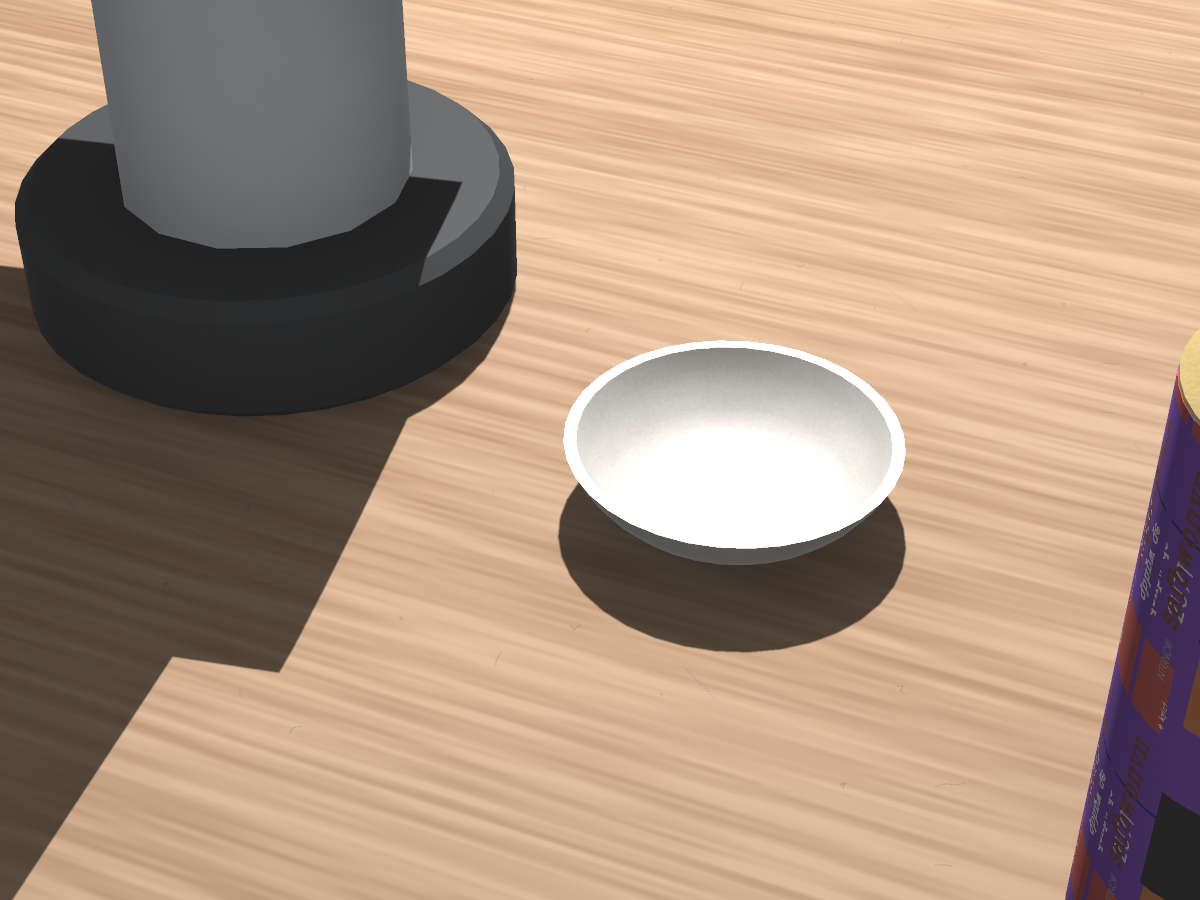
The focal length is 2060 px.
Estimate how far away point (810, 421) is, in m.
0.505
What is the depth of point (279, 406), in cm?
51.6
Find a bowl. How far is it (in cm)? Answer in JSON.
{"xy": [734, 450], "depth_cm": 50.5}
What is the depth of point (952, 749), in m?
0.431
